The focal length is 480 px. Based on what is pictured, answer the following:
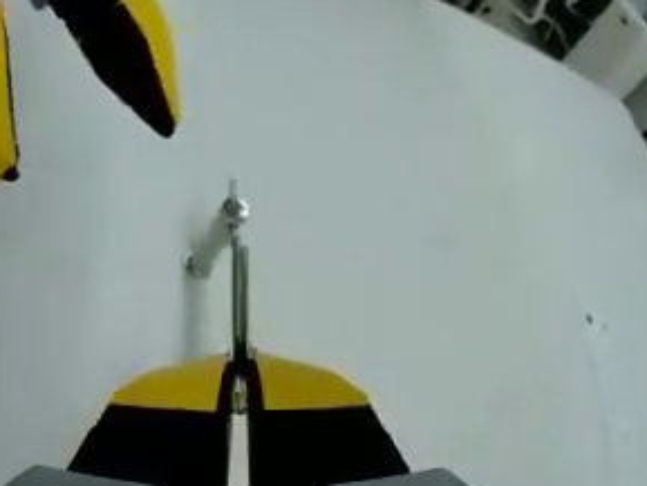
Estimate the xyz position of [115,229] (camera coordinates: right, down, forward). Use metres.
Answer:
(-0.113, -0.005, 0.242)

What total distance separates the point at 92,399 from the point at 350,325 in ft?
0.51

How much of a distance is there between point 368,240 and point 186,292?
0.444ft

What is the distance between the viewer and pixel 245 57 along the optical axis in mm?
360

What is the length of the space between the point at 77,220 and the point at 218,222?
0.278 ft

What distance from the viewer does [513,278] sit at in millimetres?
394

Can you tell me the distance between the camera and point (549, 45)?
3.26 meters

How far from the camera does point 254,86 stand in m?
0.35

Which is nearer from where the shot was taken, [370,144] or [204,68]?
[204,68]

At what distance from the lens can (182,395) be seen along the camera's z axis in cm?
9.1

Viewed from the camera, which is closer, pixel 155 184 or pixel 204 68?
pixel 155 184

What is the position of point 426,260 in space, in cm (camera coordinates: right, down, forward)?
(7.7, 1.5, 35.0)

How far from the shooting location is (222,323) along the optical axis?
25.1cm

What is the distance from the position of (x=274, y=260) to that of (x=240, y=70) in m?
0.16

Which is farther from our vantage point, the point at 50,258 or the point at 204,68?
the point at 204,68

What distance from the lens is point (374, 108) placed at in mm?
409

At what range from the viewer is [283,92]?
1.182 ft

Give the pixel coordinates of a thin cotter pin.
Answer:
[240, 287]
